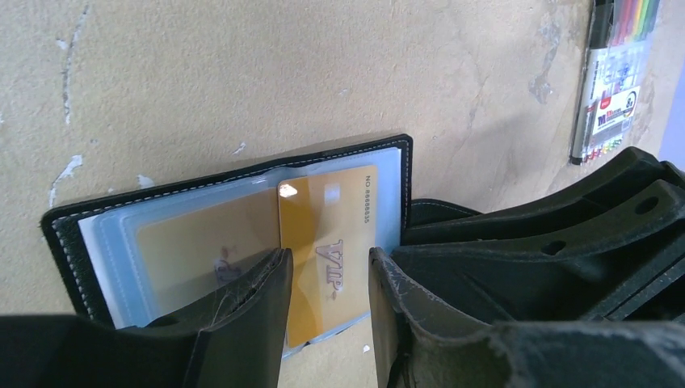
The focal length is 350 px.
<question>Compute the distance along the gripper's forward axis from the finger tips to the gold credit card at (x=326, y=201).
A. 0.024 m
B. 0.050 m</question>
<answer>A</answer>
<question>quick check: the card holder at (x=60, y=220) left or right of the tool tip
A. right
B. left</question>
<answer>B</answer>
